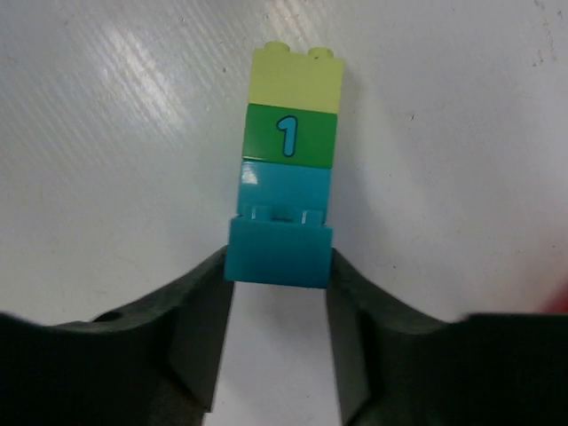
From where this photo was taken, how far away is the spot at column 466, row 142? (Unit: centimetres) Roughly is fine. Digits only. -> 15
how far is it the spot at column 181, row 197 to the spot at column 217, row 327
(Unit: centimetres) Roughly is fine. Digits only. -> 6
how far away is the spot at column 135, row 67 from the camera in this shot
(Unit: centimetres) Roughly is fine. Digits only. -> 14
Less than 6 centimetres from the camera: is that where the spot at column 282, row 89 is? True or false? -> false
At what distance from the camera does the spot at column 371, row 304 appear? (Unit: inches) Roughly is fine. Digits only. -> 3
